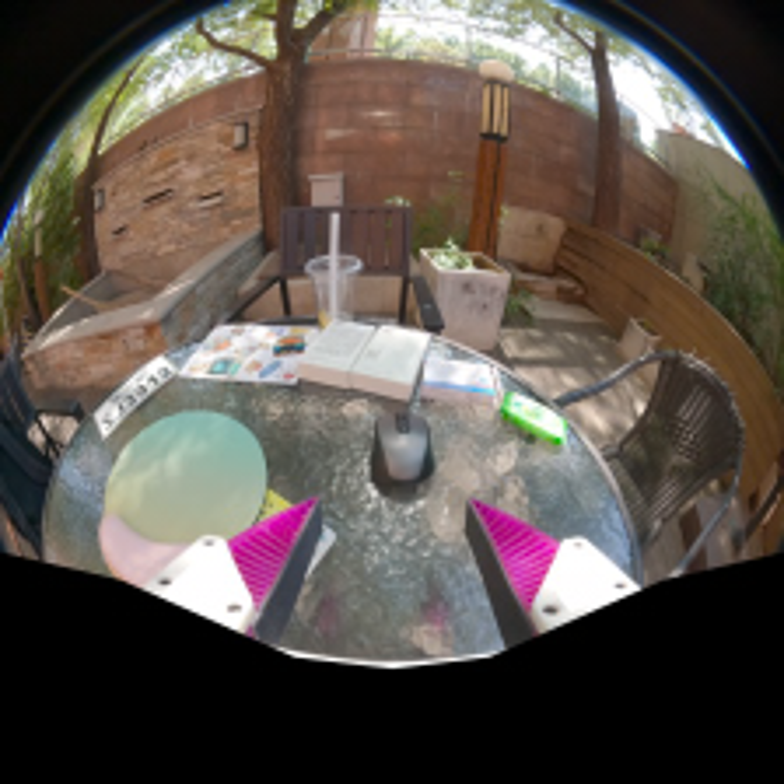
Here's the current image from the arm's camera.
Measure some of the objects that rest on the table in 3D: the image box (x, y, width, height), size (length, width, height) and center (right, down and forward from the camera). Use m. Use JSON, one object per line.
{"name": "black computer mouse", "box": [371, 413, 63, 81], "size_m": [0.073, 0.060, 0.033], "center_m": [0.009, 0.058, 0.296]}

